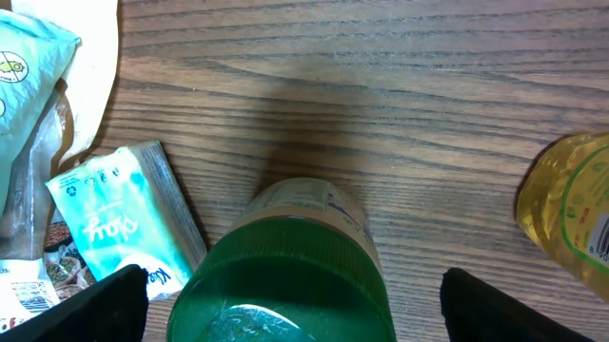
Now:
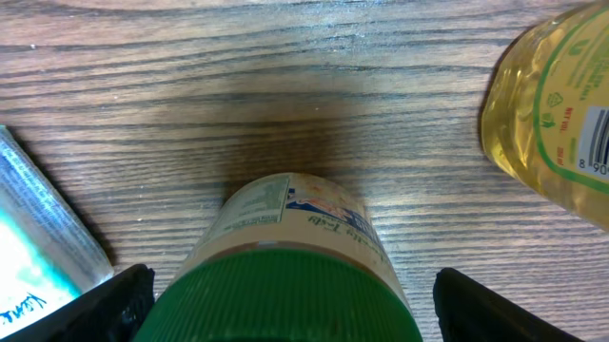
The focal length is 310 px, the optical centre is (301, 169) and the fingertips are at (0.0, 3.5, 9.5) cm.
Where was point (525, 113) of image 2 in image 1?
[555, 197]
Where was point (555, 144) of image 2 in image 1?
[574, 231]
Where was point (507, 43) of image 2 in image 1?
[546, 143]
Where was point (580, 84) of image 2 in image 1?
[597, 194]
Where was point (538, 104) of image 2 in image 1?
[565, 198]
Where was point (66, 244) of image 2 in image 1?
[186, 236]
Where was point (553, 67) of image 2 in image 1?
[579, 175]
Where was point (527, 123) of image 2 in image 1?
[555, 205]
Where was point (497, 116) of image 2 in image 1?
[531, 195]
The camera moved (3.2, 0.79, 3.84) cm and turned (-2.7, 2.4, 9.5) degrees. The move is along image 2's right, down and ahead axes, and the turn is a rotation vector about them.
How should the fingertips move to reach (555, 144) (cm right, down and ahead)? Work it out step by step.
Same point in image 1: (574, 231)
Lens distortion: small
Without the rotation = (574, 231) rotated by (2.7, -2.4, -9.5) degrees = (556, 171)
Disparity in y = 171 − 144 = 27 px
Pixels from centre = 171 − 169 = 2 px
Depth = (focal length × move down − pixels from centre × move ahead) / disparity = (310 × 0.79 − 2 × 3.84) / 27 = (244.9 − 7.68) / 27 = 237.22 / 27 = 8.8 cm
Right of the camera = (x − centre x) × depth / focal length = (555 − 301) × 8.8 / 310 = 7.2 cm
Down from the camera = (y − centre y) × depth / focal length = (144 − 169) × 8.8 / 310 = -0.7 cm
Offset = (right, down, depth) − fingertips = (7.2, -0.7, 8.8) − (0.0, 3.5, 9.5) = (7.2, -4.2, -0.7) cm
If I closed now, would that point be between the fingertips? no
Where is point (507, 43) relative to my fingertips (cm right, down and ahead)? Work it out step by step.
Same point in image 1: (546, 143)
Lens distortion: small
Without the rotation = (546, 143) rotated by (2.7, -2.4, -9.5) degrees = (519, 91)
Disparity in y = 91 − 43 = 48 px
Pixels from centre = 91 − 169 = -78 px
Depth = (focal length × move down − pixels from centre × move ahead) / disparity = (310 × 0.79 − (-78) × 3.84) / 48 = (244.9 − (-299.52)) / 48 = 544.42 / 48 = 11.3 cm
Right of the camera = (x − centre x) × depth / focal length = (507 − 301) × 11.3 / 310 = 7.5 cm
Down from the camera = (y − centre y) × depth / focal length = (43 − 169) × 11.3 / 310 = -4.6 cm
Offset = (right, down, depth) − fingertips = (7.5, -4.6, 11.3) − (0.0, 3.5, 9.5) = (7.5, -8.1, 1.8) cm
If I closed now, would that point be between the fingertips? no
